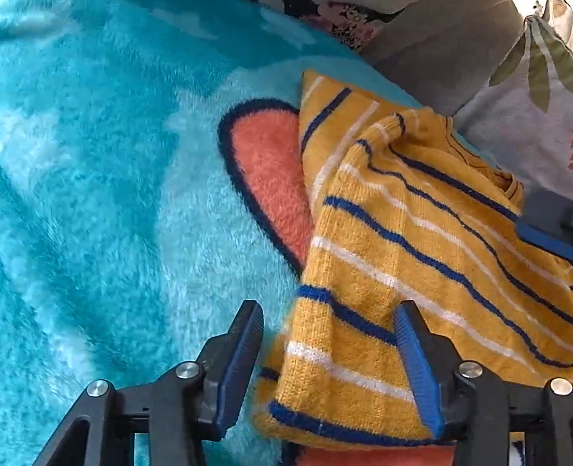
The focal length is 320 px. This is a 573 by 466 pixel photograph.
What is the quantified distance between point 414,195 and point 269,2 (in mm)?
234

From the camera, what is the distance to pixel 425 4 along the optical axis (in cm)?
26.0

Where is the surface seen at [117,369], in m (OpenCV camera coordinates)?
(-0.061, 0.048, 0.094)

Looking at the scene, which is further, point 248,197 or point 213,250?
point 248,197

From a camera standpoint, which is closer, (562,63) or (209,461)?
(209,461)

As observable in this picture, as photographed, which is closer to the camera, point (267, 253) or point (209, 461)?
point (209, 461)

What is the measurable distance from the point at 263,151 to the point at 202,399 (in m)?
0.138

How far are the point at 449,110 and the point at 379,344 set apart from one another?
1.155 feet

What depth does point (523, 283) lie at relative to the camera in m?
0.173

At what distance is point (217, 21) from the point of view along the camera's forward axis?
0.220m

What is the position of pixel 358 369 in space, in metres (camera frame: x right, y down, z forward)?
(0.025, 0.050, 0.106)

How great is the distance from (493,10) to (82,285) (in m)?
0.423

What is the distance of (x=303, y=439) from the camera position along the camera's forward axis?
3.73 inches

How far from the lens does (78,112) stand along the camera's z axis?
13.1cm

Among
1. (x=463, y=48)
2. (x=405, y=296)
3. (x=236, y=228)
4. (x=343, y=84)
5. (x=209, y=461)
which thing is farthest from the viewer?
(x=463, y=48)

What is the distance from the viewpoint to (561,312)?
16.9 cm

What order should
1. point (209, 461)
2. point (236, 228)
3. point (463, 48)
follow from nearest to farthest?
point (209, 461), point (236, 228), point (463, 48)

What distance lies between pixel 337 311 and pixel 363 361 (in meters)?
0.022

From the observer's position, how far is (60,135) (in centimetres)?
12.2

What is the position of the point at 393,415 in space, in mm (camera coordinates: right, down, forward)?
(39, 70, 103)

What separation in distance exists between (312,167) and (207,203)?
55mm

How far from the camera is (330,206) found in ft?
0.427

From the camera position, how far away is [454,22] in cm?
26.9
